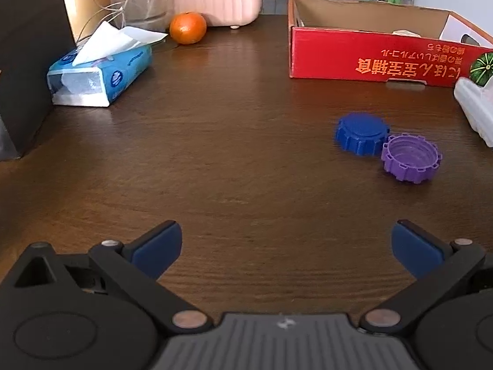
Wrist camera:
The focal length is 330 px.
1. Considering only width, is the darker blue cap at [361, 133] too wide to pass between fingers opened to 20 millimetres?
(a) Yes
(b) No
a
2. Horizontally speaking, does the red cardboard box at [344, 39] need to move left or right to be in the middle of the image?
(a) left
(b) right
a
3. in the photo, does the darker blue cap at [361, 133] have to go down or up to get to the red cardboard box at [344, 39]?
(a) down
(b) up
b
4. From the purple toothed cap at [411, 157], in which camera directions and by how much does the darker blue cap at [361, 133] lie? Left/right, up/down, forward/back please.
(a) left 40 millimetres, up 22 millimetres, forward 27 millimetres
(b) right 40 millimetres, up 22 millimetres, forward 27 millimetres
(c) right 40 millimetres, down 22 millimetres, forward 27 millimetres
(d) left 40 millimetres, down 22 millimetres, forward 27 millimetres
a
